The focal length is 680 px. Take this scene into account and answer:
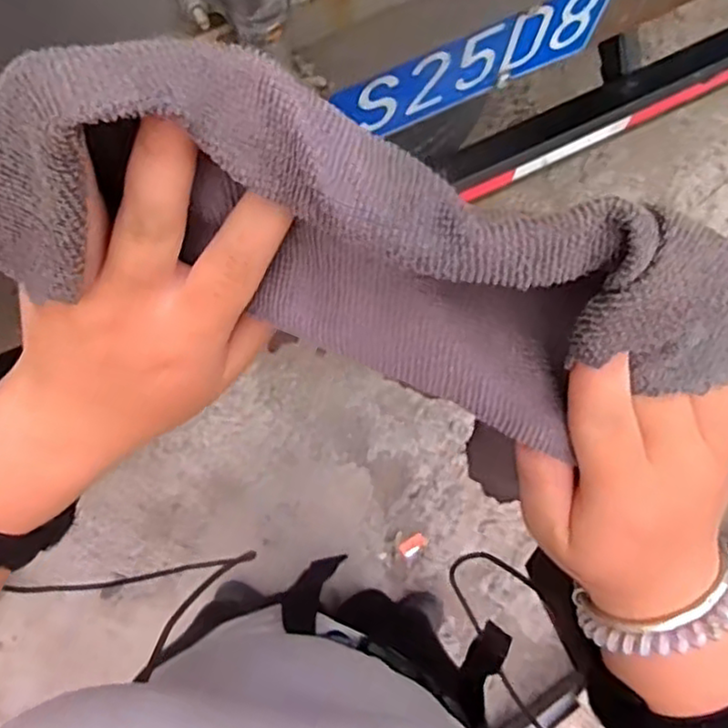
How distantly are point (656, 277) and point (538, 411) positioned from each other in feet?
0.20

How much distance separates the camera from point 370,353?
211mm

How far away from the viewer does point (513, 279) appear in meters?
0.17

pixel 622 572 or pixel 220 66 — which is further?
pixel 622 572

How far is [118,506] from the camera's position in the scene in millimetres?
1440

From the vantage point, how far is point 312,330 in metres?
0.21

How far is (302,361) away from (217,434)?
0.24 m

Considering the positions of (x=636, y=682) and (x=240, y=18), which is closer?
(x=636, y=682)

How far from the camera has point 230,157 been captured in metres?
0.16

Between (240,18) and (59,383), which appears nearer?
(59,383)

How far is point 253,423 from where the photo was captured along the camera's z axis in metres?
1.50

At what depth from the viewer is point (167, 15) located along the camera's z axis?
1.324ft

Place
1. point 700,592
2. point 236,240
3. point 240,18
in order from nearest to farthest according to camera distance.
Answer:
point 236,240, point 700,592, point 240,18

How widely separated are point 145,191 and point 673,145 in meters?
1.82

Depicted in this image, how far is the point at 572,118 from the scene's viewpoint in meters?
1.01

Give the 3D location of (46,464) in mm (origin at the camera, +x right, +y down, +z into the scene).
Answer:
(-116, 36, 246)

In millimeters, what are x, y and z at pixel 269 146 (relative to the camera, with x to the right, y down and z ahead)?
(-24, -55, 171)

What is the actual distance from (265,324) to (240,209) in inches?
2.34

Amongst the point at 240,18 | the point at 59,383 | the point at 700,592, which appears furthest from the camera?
the point at 240,18

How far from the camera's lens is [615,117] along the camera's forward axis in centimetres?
102.8

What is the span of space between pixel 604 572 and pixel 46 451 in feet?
0.66

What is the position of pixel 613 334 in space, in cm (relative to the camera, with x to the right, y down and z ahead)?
(6.5, -0.8, 17.9)

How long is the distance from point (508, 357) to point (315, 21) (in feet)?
1.14
